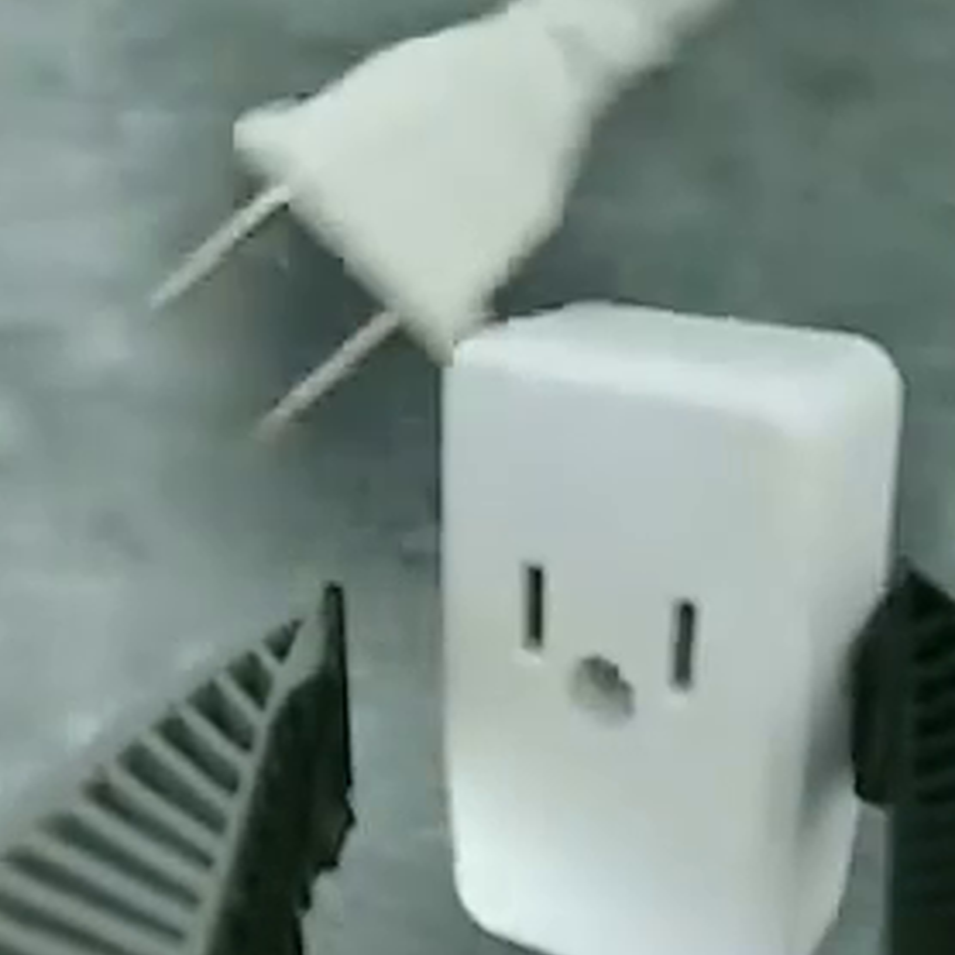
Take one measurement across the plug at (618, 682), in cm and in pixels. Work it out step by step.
True size ≈ 2.9 cm
Edges: (449, 672), (846, 697)
Size in the image = √((846 - 449)² + (697 - 672)²) = 398 px
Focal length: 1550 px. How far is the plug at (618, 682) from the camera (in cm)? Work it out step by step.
Distance from the camera = focal length · true size / size in the image = 1550 · 2.9 / 398 = 11.3 cm
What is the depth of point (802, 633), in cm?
10.6
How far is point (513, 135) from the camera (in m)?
0.12
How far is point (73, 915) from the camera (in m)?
0.09
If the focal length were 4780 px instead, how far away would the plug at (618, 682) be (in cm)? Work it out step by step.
Distance from the camera = focal length · true size / size in the image = 4780 · 2.9 / 398 = 34.8 cm
